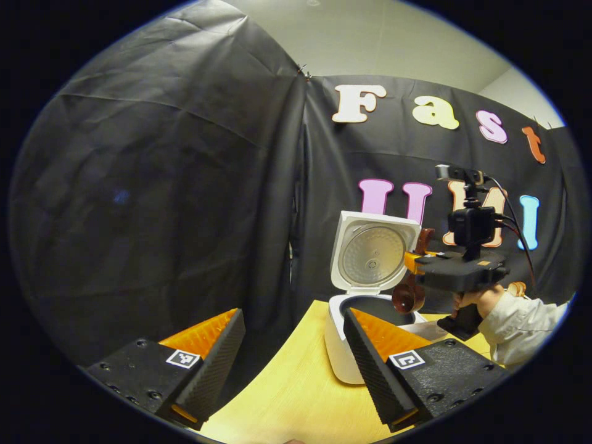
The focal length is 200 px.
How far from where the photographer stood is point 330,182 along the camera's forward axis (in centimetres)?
84.7

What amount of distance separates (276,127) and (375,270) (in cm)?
66.2

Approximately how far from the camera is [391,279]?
0.500 m

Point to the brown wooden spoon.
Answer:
(407, 298)

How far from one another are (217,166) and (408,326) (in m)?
0.576

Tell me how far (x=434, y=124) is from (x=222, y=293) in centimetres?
115.7

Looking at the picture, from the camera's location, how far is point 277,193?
0.725 metres

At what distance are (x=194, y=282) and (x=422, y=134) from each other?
1061mm

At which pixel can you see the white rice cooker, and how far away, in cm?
[341, 353], 29.9 cm

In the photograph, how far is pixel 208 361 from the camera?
68mm

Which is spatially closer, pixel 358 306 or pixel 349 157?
pixel 358 306

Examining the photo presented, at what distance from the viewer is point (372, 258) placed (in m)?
0.486

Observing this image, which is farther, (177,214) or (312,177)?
(312,177)

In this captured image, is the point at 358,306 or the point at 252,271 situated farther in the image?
the point at 252,271

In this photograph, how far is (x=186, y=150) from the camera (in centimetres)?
33.4

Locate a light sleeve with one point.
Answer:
[522,320]

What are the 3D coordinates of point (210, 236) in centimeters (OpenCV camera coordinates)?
(-20.6, 3.9, 44.3)

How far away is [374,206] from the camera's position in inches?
31.51

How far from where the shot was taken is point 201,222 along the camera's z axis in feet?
1.347

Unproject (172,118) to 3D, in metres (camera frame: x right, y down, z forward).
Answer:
(-0.242, -0.234, 0.280)
